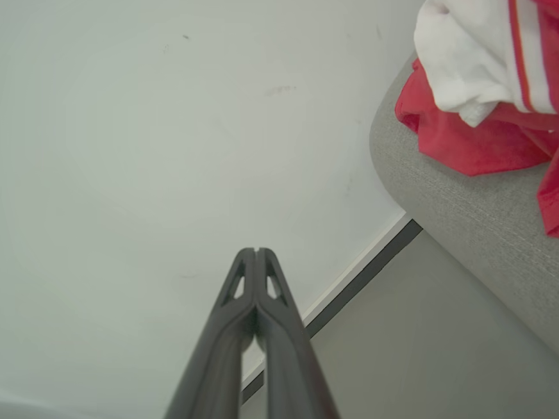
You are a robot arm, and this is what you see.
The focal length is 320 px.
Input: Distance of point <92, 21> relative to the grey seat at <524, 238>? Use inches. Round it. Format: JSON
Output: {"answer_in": 23}
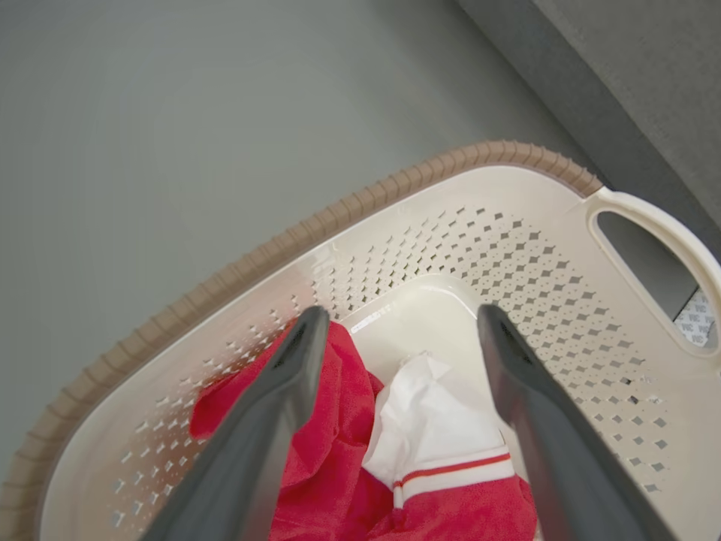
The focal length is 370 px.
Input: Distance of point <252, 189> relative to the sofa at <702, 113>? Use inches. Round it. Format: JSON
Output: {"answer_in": 13}
